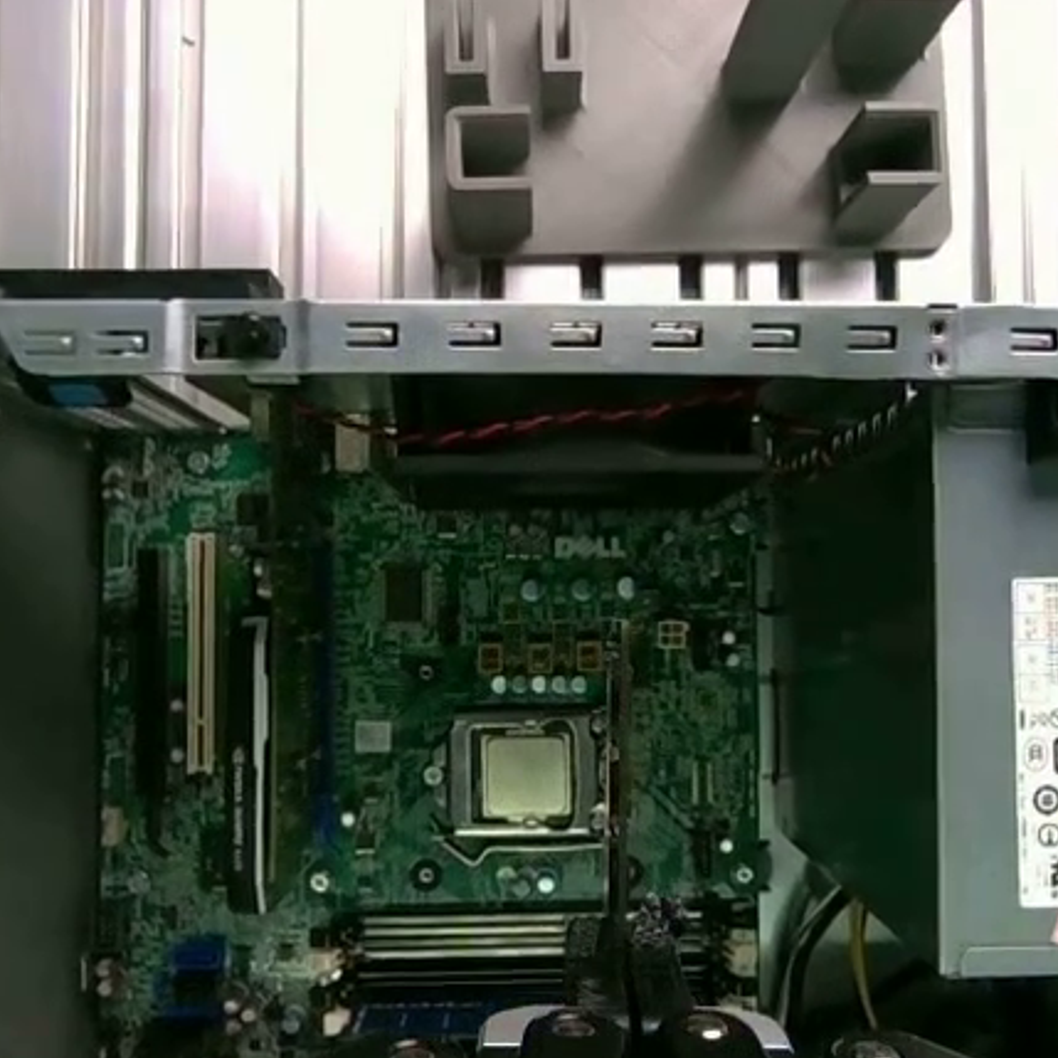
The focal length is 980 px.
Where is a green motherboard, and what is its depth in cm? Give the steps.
Pixel: (356, 691)
Edges: (105, 766), (758, 776)
Size in pixels = sqrt((758 - 105)^2 + (776 - 766)^2) = 653 px
Real size ≈ 24.2 cm
Distance = focal length * real size / size in pixels = 980 * 24.2 / 653 = 36.3 cm
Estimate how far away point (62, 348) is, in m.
0.208
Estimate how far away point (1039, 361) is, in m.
0.219
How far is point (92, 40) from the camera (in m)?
0.381
